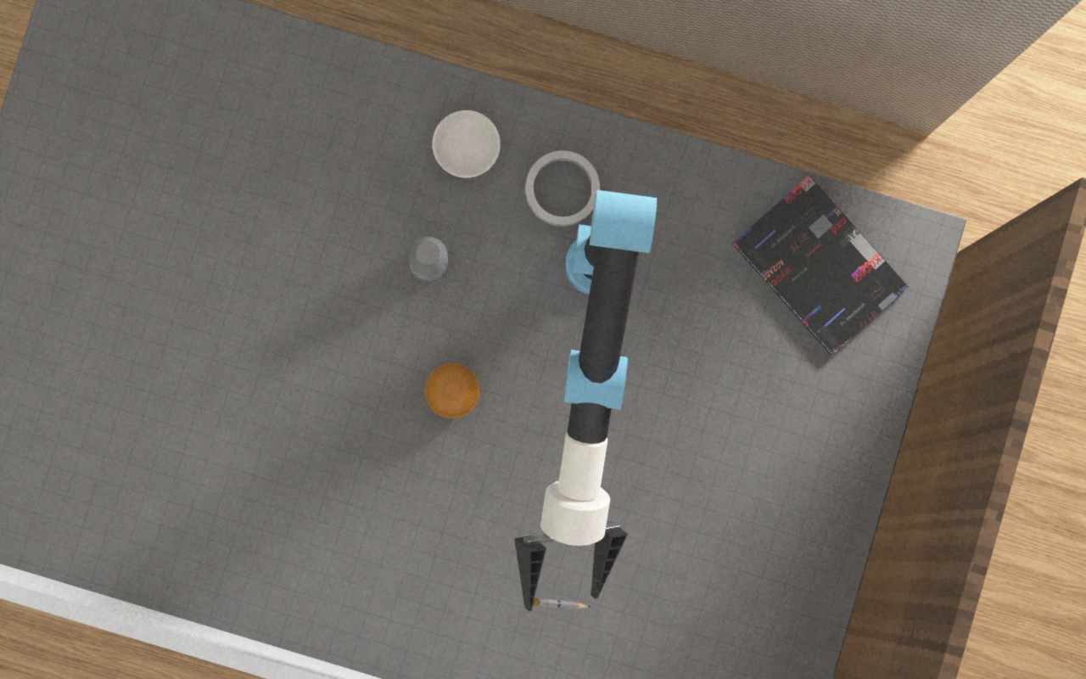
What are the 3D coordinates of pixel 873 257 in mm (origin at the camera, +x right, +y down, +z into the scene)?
(427, -106, 3829)

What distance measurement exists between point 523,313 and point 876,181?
974 millimetres

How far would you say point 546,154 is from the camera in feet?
12.53

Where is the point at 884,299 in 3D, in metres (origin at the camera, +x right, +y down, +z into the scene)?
(0.441, -0.052, 3.826)

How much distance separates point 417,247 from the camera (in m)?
3.73

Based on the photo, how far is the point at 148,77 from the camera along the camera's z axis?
12.583 feet

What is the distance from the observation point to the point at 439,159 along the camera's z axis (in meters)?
3.82

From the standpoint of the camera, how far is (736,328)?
3835 mm

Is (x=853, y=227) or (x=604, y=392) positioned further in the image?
(x=853, y=227)

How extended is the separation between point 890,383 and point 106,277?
1022 mm

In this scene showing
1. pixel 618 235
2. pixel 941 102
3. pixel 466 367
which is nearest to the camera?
pixel 618 235

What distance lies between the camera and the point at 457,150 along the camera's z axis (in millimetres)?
3837

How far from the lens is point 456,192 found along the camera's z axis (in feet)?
12.59

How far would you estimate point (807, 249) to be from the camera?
3.83 metres

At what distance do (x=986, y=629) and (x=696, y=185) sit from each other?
1078 millimetres

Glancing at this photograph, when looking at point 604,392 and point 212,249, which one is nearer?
point 604,392

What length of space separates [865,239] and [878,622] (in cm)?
51.1
